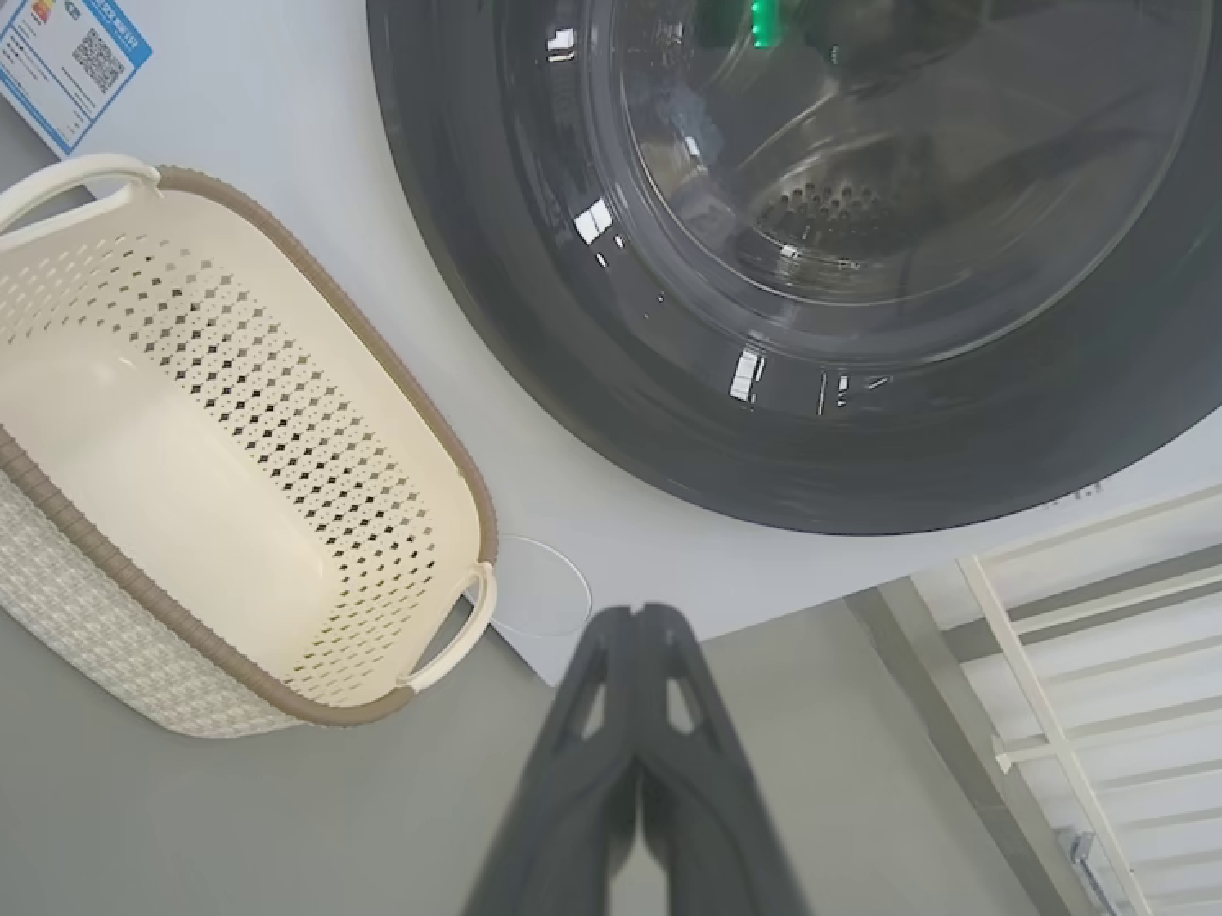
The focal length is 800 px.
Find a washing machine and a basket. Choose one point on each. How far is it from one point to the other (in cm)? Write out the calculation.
Washing machine: pixel (874, 231), depth: about 44.2 cm
Basket: pixel (175, 460), depth: about 50.3 cm
Gap across the image: about 44.3 cm
Depth gap = 50.3 - 44.2 = 6.1 cm
Total distance = sqrt(gap across the image^2 + depth gap^2) = sqrt(44.3^2 + 6.1^2) = 44.7 cm
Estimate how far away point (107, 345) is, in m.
0.48
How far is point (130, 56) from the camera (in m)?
0.43
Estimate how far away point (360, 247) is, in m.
0.47
